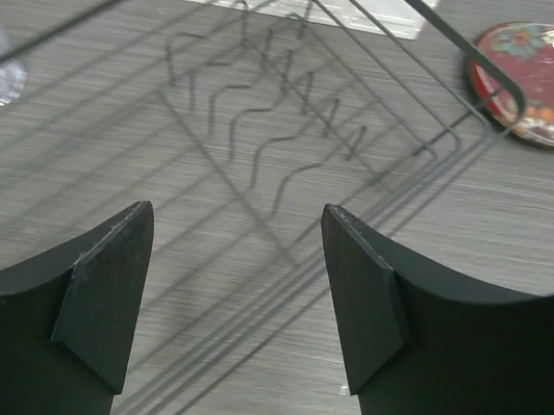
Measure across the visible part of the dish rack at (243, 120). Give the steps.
Real size ≈ 28.9 cm
Edge pixels: (61, 24), (310, 306)
Apparent size = sqrt((310 - 61)^2 + (306 - 24)^2) = 376 px
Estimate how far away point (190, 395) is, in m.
0.300
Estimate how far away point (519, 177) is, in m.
0.389
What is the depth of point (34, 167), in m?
0.366
